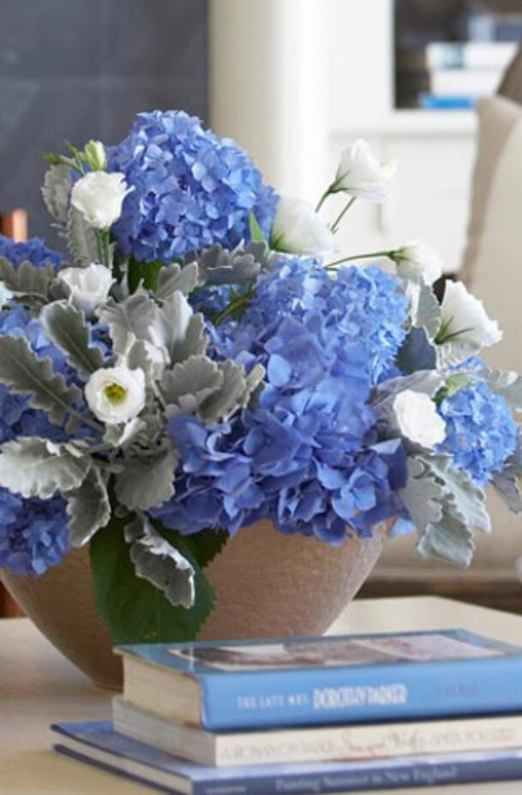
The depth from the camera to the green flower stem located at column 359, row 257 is 236 cm.
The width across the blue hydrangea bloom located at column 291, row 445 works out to 17 cm.
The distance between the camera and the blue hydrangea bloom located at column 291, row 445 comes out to 219 cm.
